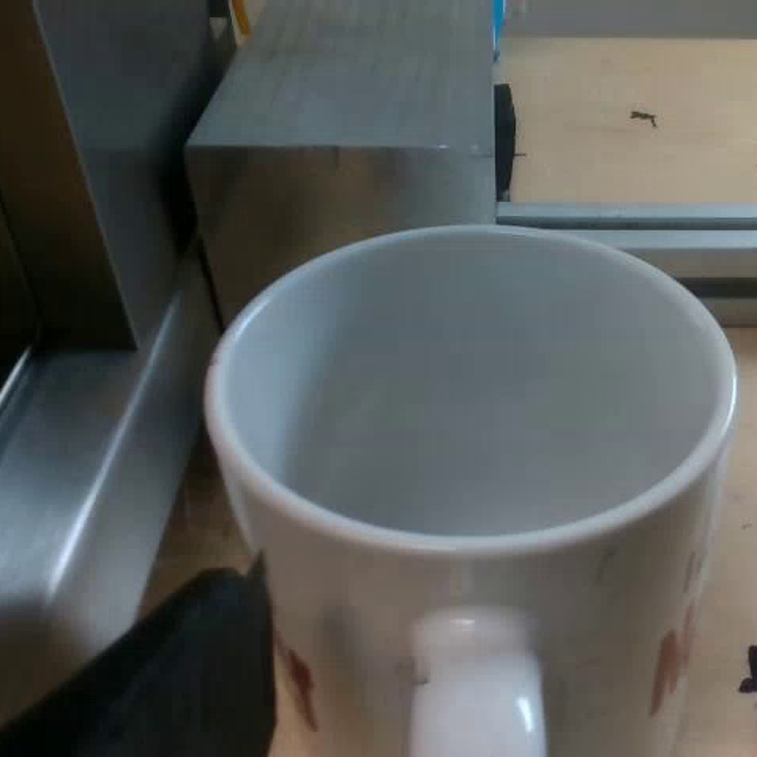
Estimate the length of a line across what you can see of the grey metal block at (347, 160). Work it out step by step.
Real size ≈ 7.4 cm
Opposite edges: (186, 163), (492, 158)
Size in the image = √((492 - 186)² + (163 - 158)²) = 306 px
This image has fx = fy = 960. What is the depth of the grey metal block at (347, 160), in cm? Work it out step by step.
Depth = focal length · real size / size in the image = 960 · 7.4 / 306 = 23.2 cm
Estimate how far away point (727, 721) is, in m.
0.21
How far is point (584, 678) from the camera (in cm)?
14.2
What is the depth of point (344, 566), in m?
0.12
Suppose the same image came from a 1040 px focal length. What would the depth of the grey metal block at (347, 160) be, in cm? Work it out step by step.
Depth = focal length · real size / size in the image = 1040 · 7.4 / 306 = 25.2 cm
